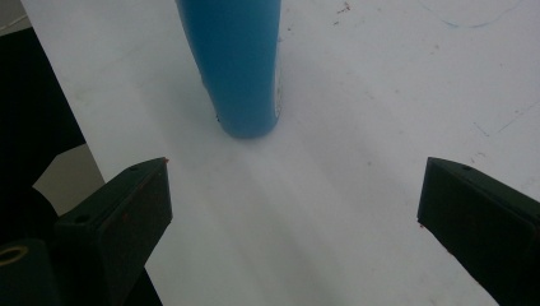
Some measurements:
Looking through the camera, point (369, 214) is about 27.2 centimetres away.
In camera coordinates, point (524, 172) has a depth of 27.5 centimetres.
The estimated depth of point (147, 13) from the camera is 36.8 centimetres.
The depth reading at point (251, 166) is 29.4 centimetres.
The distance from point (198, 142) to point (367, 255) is 20.7 centimetres.
